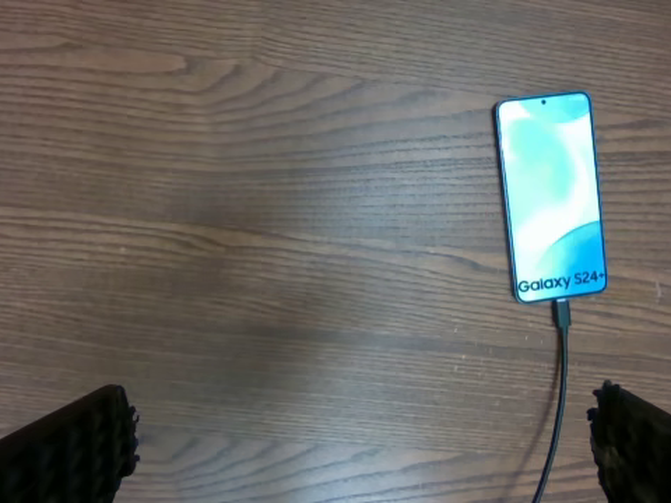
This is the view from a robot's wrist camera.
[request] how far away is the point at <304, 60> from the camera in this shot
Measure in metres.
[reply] 0.338
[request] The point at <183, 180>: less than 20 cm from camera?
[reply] no
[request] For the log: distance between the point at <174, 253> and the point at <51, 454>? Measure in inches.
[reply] 11.2
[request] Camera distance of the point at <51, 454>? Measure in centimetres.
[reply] 7.1
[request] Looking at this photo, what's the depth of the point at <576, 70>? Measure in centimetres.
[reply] 34.7
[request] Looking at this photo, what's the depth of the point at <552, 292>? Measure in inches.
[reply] 13.7
